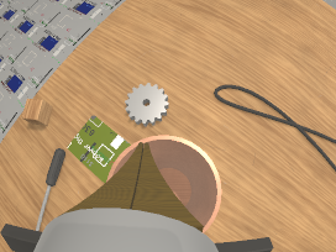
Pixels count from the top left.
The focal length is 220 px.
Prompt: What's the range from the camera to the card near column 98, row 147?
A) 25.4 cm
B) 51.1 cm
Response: A

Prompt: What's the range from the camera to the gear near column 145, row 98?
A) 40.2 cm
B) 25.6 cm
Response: B

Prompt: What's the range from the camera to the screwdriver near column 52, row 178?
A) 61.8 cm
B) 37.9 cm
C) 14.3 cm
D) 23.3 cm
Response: D

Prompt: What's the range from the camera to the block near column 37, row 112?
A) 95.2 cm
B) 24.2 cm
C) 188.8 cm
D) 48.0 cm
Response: B

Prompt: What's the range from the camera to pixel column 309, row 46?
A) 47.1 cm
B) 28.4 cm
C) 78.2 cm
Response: B

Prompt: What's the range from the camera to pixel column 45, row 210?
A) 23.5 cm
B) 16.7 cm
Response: A

